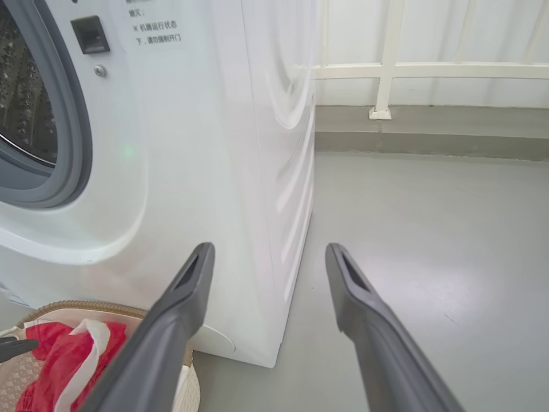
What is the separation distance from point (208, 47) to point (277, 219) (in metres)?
0.210

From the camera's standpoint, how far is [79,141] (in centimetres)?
22.9

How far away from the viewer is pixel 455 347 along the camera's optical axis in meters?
0.451

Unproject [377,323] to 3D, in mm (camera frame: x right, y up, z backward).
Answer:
(25, -28, -69)

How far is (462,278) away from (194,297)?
625 mm

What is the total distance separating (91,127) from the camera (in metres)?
0.220

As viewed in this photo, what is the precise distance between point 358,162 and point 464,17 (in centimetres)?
51.2

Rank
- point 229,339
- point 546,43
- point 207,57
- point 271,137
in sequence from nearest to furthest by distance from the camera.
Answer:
point 207,57, point 271,137, point 229,339, point 546,43

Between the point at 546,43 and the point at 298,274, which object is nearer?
the point at 298,274

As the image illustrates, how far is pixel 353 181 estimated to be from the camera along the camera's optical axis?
2.748 ft

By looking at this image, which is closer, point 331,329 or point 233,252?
point 233,252

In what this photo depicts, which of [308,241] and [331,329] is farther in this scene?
[308,241]

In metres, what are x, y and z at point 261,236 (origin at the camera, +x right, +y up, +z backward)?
(-0.012, -0.028, -0.268)

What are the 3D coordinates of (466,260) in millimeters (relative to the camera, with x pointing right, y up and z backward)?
(393, -110, -587)

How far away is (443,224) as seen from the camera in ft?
2.220

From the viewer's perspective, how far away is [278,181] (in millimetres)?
312

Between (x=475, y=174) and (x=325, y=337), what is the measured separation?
675mm

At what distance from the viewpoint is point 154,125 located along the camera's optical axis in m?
0.181

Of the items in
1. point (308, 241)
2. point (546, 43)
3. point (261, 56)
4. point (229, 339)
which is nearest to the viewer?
point (261, 56)

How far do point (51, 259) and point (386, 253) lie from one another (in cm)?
60.0

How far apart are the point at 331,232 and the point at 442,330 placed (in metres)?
0.287

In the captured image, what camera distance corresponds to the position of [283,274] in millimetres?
400

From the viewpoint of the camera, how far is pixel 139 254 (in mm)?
287
